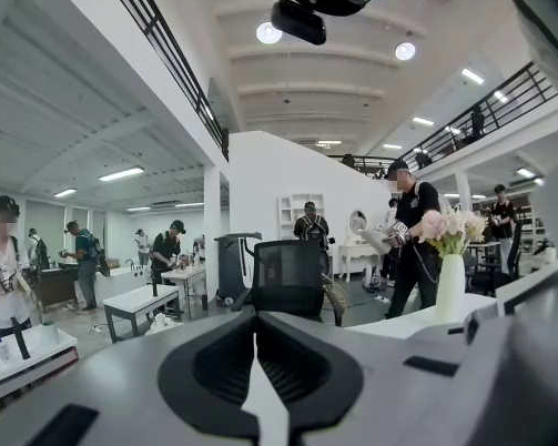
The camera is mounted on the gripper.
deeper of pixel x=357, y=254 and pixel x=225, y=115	Pixel x=225, y=115.
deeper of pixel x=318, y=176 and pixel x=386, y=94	Pixel x=386, y=94.
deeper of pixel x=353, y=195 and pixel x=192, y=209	Pixel x=192, y=209.
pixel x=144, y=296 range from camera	124 centimetres.
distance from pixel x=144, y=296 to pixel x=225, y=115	621 centimetres.
